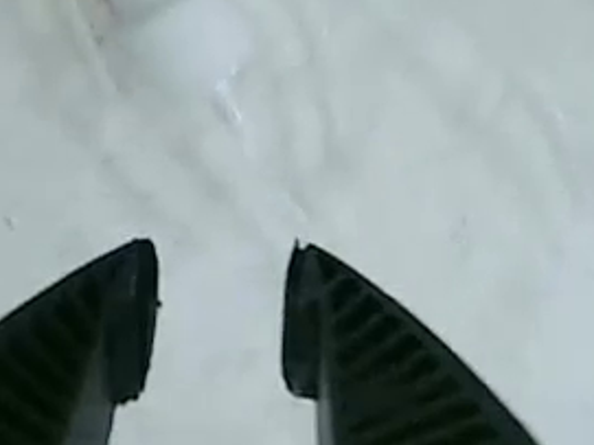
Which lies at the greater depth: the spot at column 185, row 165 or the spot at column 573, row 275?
spot at column 573, row 275
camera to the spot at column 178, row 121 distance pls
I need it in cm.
22
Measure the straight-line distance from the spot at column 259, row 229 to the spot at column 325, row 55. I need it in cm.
4
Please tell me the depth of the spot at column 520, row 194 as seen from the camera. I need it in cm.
25
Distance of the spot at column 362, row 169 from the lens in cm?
24
